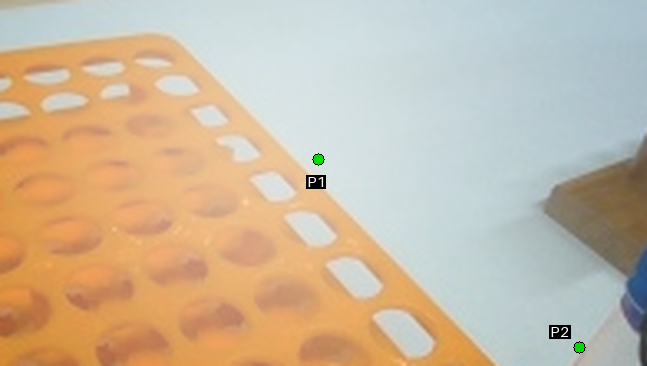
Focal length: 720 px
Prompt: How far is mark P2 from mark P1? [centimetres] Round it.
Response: 13 cm

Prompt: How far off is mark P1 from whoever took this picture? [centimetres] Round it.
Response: 34 cm

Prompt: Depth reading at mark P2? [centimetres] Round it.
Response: 27 cm

